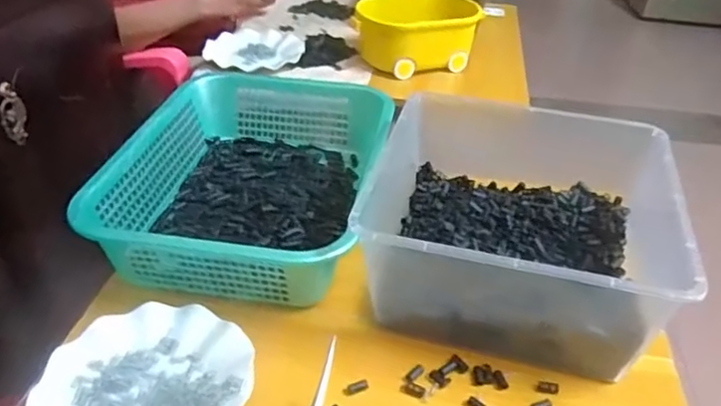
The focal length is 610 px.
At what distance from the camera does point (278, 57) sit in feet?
3.825

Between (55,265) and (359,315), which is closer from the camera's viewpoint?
(359,315)

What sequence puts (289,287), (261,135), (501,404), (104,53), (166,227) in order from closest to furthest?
(501,404) < (289,287) < (166,227) < (261,135) < (104,53)

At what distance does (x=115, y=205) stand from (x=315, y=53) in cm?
57.2

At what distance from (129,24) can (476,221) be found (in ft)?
2.524

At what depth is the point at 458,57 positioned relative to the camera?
3.731 feet

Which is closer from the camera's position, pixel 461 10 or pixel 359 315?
pixel 359 315

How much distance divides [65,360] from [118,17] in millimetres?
720

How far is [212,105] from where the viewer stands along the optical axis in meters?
0.884

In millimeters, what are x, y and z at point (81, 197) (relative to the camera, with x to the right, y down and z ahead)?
(-285, -6, 625)

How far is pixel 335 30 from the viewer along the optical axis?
51.05 inches

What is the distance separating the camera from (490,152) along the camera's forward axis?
0.988 m

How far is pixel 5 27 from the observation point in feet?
2.614

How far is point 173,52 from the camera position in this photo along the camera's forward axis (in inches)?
46.54

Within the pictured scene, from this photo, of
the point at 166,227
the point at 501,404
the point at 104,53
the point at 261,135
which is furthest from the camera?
the point at 104,53

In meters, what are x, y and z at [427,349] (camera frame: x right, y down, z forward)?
(0.067, 0.146, 0.607)

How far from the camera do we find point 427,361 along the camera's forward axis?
592 millimetres

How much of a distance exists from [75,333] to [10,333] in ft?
1.221

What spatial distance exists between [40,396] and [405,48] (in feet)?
2.662

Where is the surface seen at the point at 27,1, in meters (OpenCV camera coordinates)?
(-0.454, -0.275, 0.833)

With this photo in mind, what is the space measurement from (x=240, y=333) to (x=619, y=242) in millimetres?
430

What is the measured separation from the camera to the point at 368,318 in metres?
0.637

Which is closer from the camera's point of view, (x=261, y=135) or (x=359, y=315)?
(x=359, y=315)
